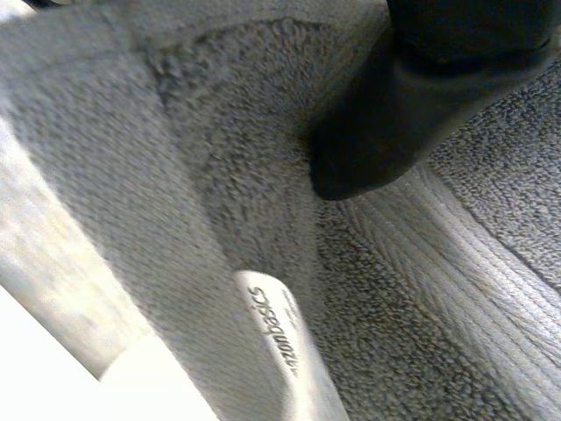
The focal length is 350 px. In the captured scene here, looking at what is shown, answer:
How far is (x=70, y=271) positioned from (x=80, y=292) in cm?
3.6

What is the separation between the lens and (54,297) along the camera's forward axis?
20.52 inches

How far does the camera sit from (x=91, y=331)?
1.785ft

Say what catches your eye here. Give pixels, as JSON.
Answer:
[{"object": "white label", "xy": [280, 342]}, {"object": "terry cloth", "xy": [219, 176]}]

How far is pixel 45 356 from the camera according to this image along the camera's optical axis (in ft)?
1.55

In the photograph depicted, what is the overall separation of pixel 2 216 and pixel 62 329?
0.19 meters

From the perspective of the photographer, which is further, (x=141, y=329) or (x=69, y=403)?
(x=141, y=329)

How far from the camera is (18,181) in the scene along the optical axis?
0.48m

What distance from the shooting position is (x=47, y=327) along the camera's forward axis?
52.3 centimetres

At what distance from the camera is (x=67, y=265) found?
520 millimetres

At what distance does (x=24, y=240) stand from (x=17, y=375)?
0.612ft

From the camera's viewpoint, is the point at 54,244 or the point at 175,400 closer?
the point at 175,400

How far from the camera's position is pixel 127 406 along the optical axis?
16.44 inches

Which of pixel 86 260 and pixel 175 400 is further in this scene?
pixel 86 260

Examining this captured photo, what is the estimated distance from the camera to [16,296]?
1.656 feet

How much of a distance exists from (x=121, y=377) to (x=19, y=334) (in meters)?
0.15

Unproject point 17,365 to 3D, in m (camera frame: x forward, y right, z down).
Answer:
(0.423, -0.327, 0.188)

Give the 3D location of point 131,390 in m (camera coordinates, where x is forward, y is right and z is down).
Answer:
(0.444, -0.195, 0.231)
